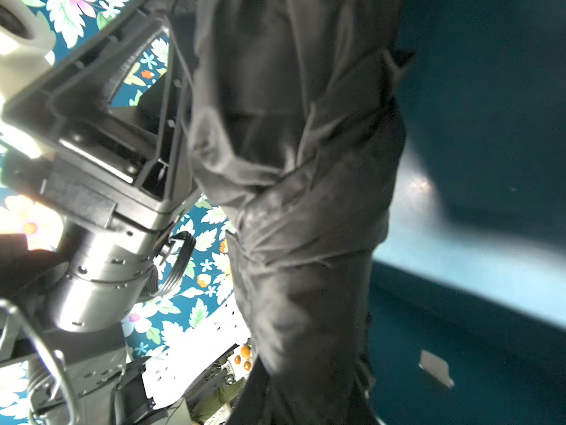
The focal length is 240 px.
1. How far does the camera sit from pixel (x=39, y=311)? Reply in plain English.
Looking through the camera, pixel (x=39, y=311) is about 6.2 inches away.
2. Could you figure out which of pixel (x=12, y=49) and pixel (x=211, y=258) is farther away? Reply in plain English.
Of pixel (x=12, y=49) and pixel (x=211, y=258), the more distant from the viewpoint is pixel (x=211, y=258).
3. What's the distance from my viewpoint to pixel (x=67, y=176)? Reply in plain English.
Seen from the camera, pixel (x=67, y=176) lies at a depth of 3.7 inches.
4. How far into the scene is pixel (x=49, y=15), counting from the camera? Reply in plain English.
The camera's distance to pixel (x=49, y=15) comes out to 17.7 inches.
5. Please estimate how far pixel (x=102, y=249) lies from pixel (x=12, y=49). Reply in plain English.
The distance of pixel (x=102, y=249) from pixel (x=12, y=49) is about 3.8 inches.
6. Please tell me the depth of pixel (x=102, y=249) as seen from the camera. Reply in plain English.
Looking through the camera, pixel (x=102, y=249) is about 5.5 inches away.
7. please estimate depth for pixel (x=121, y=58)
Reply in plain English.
Looking through the camera, pixel (x=121, y=58) is about 3.7 inches away.
